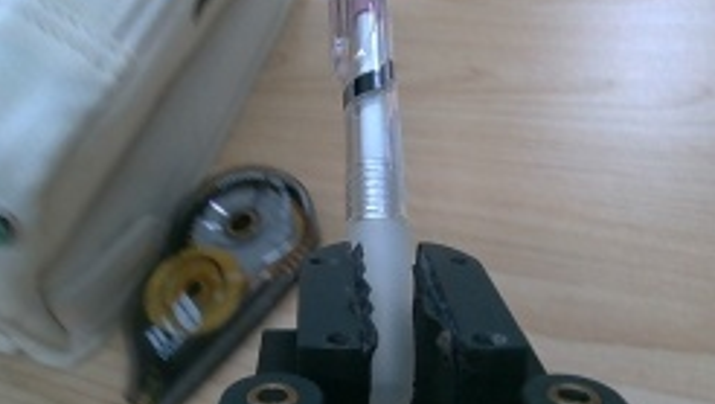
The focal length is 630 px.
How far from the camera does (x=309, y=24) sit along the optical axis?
0.981 feet

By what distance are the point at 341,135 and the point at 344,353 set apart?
178mm

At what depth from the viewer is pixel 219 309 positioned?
0.18 metres

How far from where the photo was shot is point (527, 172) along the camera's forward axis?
8.82 inches

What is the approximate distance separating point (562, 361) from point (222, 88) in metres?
0.15

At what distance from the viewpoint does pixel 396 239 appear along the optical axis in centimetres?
10.3

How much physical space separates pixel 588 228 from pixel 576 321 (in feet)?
0.12

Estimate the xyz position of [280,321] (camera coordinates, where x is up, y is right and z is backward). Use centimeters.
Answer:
(-3.7, -2.4, -19.5)

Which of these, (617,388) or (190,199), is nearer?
(617,388)

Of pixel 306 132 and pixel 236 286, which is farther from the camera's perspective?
pixel 306 132

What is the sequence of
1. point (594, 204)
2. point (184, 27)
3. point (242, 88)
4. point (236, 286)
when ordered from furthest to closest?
1. point (242, 88)
2. point (594, 204)
3. point (236, 286)
4. point (184, 27)

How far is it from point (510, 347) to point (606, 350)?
0.12 m

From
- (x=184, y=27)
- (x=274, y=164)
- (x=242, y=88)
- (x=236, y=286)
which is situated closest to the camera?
(x=184, y=27)

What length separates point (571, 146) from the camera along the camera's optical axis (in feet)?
0.75

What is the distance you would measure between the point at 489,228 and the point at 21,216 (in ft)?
0.46

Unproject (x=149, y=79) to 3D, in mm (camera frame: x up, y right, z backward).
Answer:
(29, -50, -153)

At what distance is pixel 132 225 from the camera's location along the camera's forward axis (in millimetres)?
189

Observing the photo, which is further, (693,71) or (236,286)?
(693,71)

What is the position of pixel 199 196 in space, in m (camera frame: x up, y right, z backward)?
(0.002, -0.053, -0.212)

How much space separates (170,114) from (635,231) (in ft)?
0.50

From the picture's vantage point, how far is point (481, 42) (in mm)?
274

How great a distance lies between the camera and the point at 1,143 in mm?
127

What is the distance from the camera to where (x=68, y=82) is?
5.31 inches
